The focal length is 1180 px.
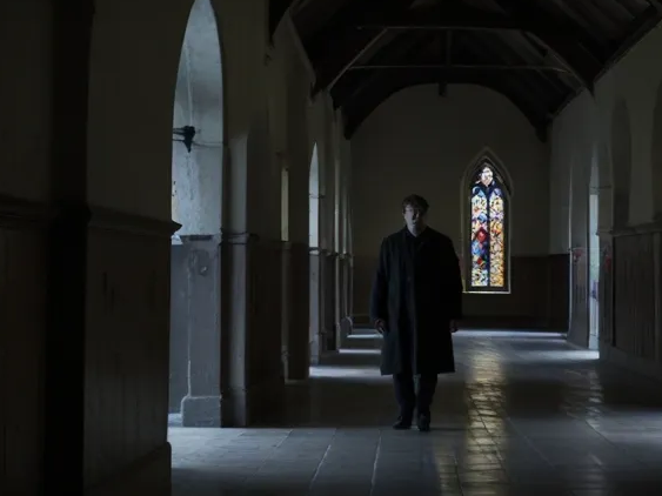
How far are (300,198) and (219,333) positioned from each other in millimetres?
4474

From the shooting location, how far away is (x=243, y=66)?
909cm

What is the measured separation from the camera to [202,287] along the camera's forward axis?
324 inches

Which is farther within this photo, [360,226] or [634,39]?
[360,226]

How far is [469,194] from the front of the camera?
24514mm

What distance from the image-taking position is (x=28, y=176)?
3.83 meters

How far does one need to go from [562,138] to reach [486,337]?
4.16 meters

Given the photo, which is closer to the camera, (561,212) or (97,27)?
(97,27)

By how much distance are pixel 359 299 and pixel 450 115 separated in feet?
13.9

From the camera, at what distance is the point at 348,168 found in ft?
76.8

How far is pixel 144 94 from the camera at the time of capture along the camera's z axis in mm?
5011

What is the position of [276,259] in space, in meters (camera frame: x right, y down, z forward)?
(-0.47, 0.10, 10.33)

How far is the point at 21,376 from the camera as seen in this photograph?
3.80 metres

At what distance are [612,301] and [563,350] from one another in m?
2.38

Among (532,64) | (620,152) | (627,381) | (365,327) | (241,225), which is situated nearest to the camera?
(241,225)

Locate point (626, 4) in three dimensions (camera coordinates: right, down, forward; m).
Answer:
(3.27, -2.70, 13.08)

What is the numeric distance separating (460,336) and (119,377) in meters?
15.8

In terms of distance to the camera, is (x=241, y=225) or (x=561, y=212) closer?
(x=241, y=225)

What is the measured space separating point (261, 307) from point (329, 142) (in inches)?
350

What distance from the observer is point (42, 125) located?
398 cm

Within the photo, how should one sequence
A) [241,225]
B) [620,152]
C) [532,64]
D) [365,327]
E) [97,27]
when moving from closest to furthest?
[97,27] → [241,225] → [620,152] → [532,64] → [365,327]

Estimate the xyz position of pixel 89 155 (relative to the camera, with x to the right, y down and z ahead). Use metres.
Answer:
(-0.85, -0.33, 4.17)

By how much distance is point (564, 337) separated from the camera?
65.9ft
